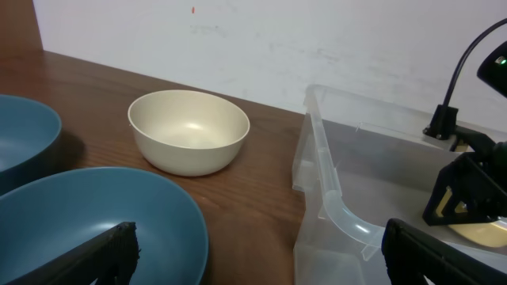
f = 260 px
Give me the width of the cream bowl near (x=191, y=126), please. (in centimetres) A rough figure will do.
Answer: 15 cm
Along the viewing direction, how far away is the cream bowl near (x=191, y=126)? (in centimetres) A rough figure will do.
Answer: 44 cm
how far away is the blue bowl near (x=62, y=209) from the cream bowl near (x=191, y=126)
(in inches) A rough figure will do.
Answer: 9 in
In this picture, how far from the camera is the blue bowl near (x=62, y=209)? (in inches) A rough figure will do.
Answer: 9 in
